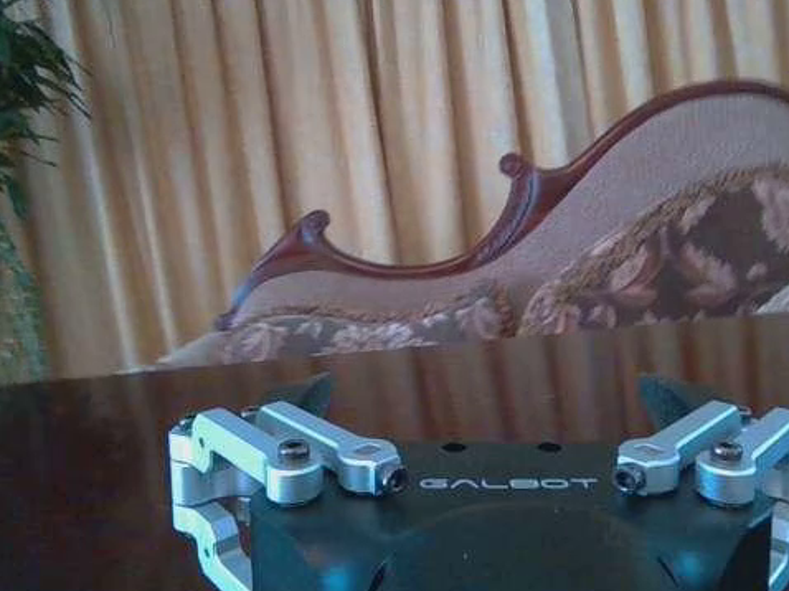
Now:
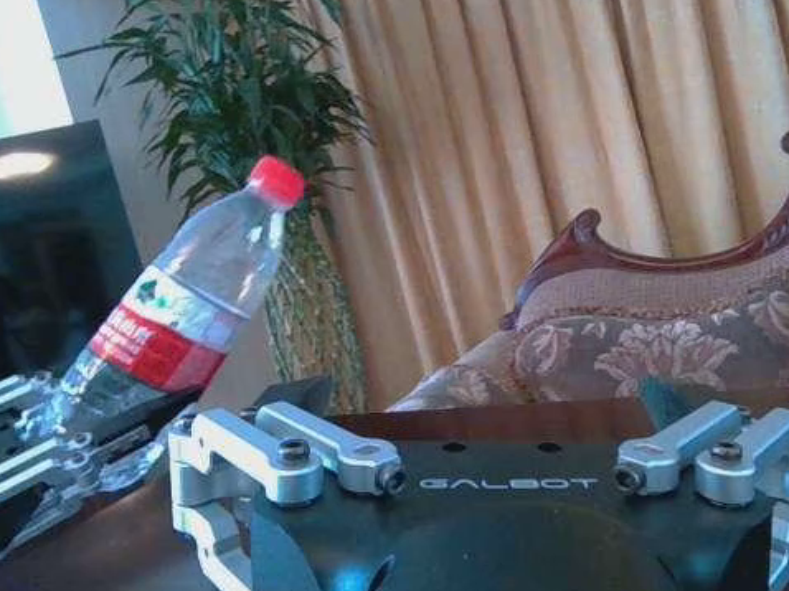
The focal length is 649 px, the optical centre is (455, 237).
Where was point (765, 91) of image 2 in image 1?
[494, 121]
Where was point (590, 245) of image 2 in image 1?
[316, 246]
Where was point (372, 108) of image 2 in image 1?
[94, 78]
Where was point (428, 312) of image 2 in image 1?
[139, 314]
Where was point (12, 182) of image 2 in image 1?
out of view
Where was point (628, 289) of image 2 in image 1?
[349, 292]
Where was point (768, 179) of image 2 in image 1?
[490, 202]
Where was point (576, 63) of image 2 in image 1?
[325, 67]
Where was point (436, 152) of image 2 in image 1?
[166, 138]
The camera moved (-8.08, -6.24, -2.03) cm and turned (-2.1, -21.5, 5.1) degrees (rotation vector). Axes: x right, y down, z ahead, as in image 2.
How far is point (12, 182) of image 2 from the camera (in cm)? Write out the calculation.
In image 1: out of view, so can't triangulate
Depth by eye ≈ 218.3 cm
